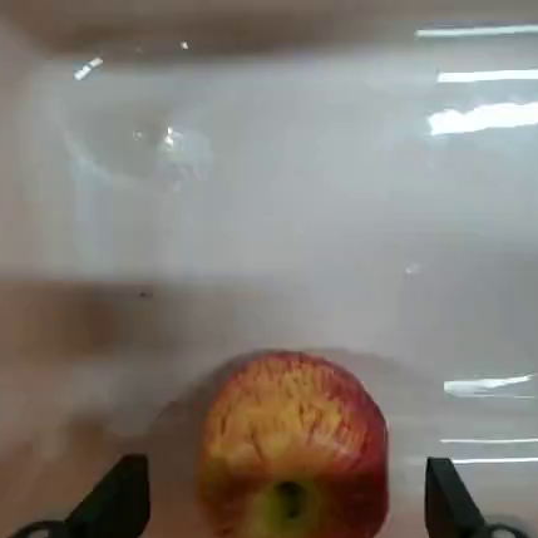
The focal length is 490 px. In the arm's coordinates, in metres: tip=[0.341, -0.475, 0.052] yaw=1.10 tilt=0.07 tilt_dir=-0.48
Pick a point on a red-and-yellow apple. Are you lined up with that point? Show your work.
Red-and-yellow apple: at (292, 462)
Where the gripper would land: (289, 465)
Offset right in the image ≈ 0.002 m
Offset up in the image ≈ 0.009 m
Image right, in the arm's axes = (cos(yaw), sin(yaw)) = (cos(1.10), sin(1.10)) = (0.454, 0.891)
Image up, in the arm's axes = (-sin(yaw), cos(yaw)) = (-0.891, 0.454)
Move = offset right × image right + offset up × image up = 0.002 × (0.454, 0.891) + 0.009 × (-0.891, 0.454) = (-0.007, 0.006) m
New position = tip + move = (0.341, -0.475) + (-0.007, 0.006) = (0.334, -0.469) m
Distance to move = √((-0.007)² + 0.006²) = 0.009 m
Lined up (within 0.02 m)? 0.009 < 0.02, so yes
